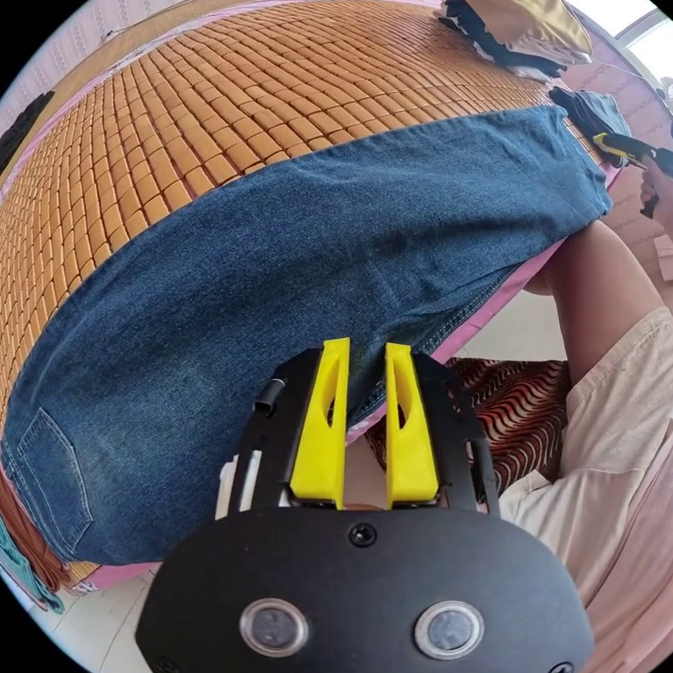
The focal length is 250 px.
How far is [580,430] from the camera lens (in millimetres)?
236

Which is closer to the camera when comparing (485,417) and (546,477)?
(546,477)

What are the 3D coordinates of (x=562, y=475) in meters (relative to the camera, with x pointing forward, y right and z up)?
(0.248, 0.354, -0.227)

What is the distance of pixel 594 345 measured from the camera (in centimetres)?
26.3

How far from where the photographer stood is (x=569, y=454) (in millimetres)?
244

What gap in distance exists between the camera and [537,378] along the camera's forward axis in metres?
0.41

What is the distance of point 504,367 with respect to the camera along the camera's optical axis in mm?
546

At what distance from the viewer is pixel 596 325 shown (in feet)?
0.88

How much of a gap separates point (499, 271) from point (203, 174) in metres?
0.41

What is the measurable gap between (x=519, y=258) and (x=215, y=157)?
44.5 centimetres

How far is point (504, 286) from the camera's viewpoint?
0.970 feet

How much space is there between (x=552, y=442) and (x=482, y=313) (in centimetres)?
26.0

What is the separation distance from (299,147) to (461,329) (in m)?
0.33

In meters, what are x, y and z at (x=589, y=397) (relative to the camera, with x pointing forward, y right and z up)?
(0.239, 0.380, -0.094)

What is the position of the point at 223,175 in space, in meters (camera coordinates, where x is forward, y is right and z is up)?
(0.265, -0.152, 0.204)

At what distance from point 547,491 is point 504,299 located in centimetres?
29.7

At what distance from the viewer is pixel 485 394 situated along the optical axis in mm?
502

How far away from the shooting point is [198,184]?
261 millimetres

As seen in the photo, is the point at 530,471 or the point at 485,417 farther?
the point at 485,417

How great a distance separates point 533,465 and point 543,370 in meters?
0.24
